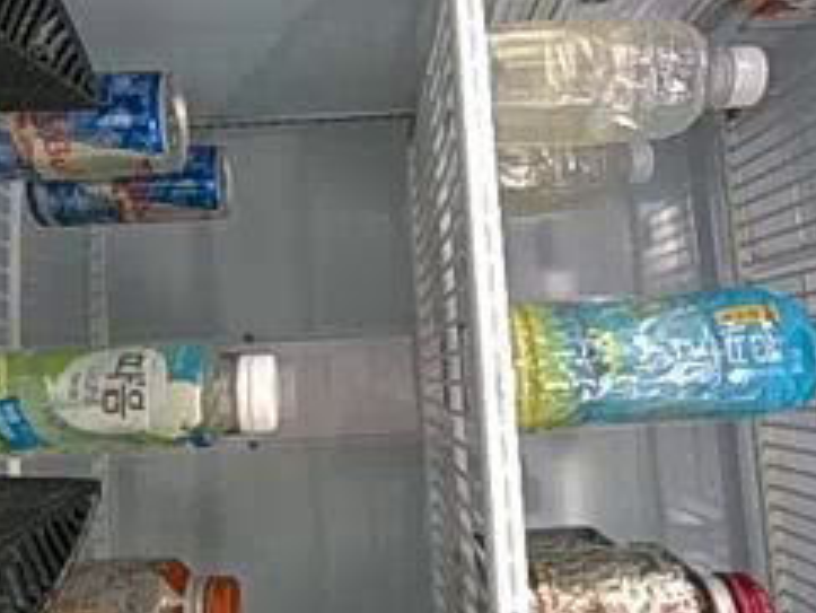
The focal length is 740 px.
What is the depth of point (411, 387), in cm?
63.4
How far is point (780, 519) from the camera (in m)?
0.620
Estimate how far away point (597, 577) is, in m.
0.358
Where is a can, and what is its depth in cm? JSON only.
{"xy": [187, 194], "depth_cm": 49.7}
